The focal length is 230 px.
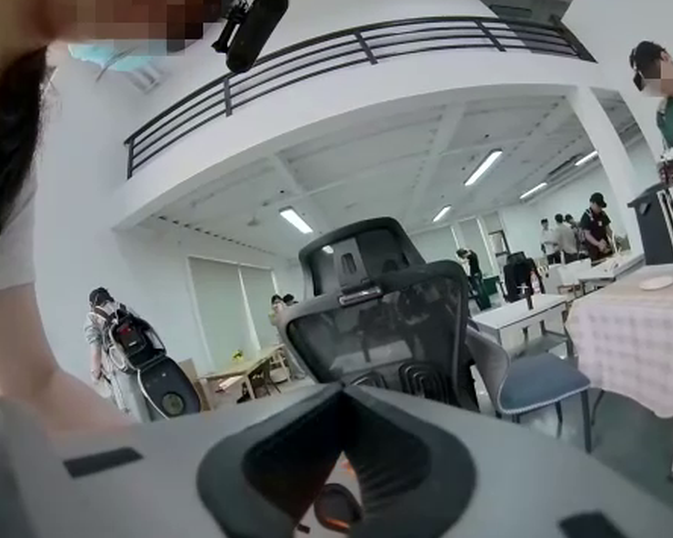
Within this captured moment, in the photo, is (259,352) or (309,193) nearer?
(309,193)

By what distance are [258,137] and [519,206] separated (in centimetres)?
461.9

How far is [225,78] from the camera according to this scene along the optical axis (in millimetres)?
2003

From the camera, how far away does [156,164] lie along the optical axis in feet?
6.221

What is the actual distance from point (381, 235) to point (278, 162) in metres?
1.962

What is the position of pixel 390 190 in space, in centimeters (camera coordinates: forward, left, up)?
(359.0, -87.3, 130.3)

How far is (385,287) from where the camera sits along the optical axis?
49.4 centimetres

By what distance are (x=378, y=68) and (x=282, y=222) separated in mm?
2696

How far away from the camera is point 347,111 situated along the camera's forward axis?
1.607m

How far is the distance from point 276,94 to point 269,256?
358.5cm

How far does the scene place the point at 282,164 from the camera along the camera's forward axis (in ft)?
7.106

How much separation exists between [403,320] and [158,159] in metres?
2.704

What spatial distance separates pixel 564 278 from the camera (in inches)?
68.80

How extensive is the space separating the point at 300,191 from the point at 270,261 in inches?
100.79

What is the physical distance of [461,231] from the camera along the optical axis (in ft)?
12.799

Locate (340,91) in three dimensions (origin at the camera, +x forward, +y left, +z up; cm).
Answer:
(163.5, -1.3, 147.3)

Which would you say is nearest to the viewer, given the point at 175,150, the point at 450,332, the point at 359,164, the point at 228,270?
the point at 450,332

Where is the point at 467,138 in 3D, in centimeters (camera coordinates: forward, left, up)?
(258.3, -174.6, 178.7)

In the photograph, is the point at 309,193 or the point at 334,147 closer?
the point at 334,147

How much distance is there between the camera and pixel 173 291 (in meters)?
2.667

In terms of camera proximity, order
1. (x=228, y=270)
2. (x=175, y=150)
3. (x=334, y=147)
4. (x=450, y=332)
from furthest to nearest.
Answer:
(x=228, y=270) > (x=334, y=147) > (x=175, y=150) > (x=450, y=332)

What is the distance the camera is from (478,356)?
661mm

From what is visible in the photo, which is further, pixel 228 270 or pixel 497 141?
pixel 228 270
